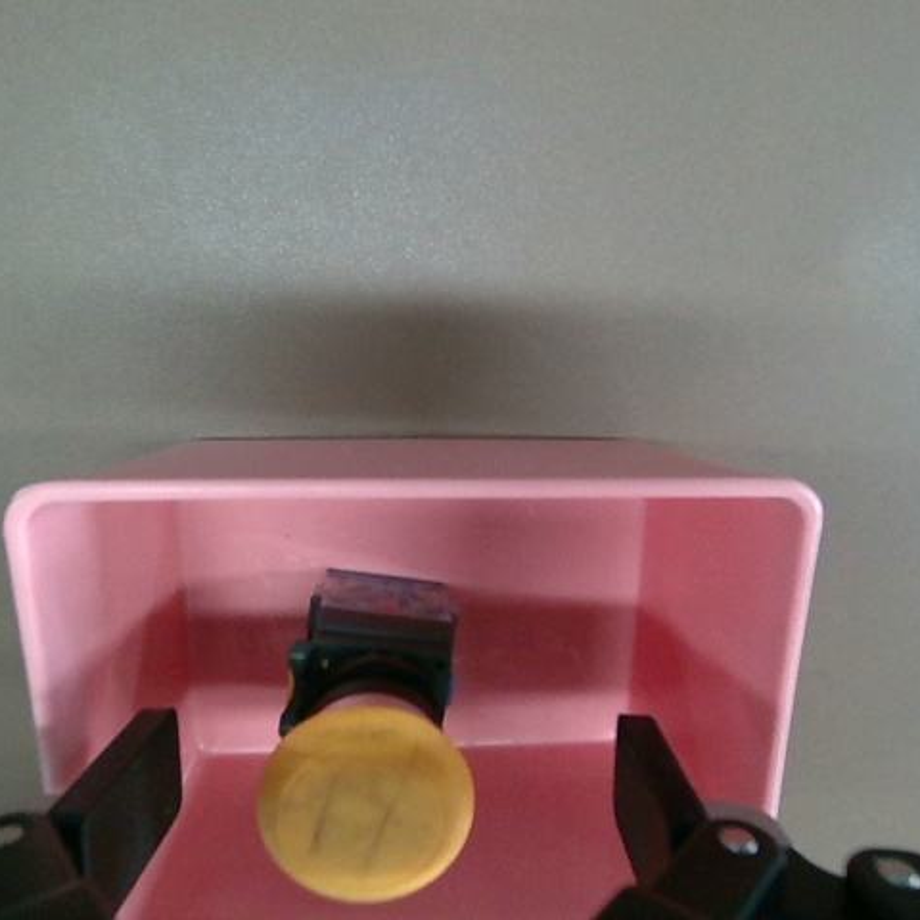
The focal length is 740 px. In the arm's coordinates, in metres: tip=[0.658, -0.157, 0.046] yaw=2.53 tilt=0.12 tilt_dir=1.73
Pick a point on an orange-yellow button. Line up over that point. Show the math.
Orange-yellow button: pixel (365, 809)
Where the gripper would land: (404, 732)
Error right in the image ≈ -0.008 m
Error up in the image ≈ 0.006 m, ignoring height (the point only appears below the landing spot because of the viewpoint)
Image right, in the arm's axes = (cos(yaw), sin(yaw)) = (cos(2.53), sin(2.53)) = (-0.819, 0.574)
Image up, in the arm's axes = (-sin(yaw), cos(yaw)) = (-0.574, -0.819)
Move = error right · image right + error up · image up = -0.008 · (-0.819, 0.574) + 0.006 · (-0.574, -0.819) = (0.003, -0.010) m
Target = tip + move = (0.658, -0.157) + (0.003, -0.010) = (0.661, -0.167) m
Length of the move = √(0.003² + (-0.010)²) = 0.010 m
Already lined up (within 0.02 m)? 0.010 < 0.02, so yes
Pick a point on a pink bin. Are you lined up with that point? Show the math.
Pink bin: pixel (413, 491)
Where the gripper would land: (404, 732)
Error right in the image ≈ 0.002 m
Error up in the image ≈ 0.060 m
Image right, in the arm's axes = (cos(yaw), sin(yaw)) = (cos(2.53), sin(2.53)) = (-0.819, 0.574)
Image up, in the arm's axes = (-sin(yaw), cos(yaw)) = (-0.574, -0.819)
Move = error right · image right + error up · image up = 0.002 · (-0.819, 0.574) + 0.060 · (-0.574, -0.819) = (-0.036, -0.048) m
Target = tip + move = (0.658, -0.157) + (-0.036, -0.048) = (0.622, -0.205) m
Length of the move = √((-0.036)² + (-0.048)²) = 0.060 m
Lined up (within 0.02 m)? 0.060 ≥ 0.02, so no
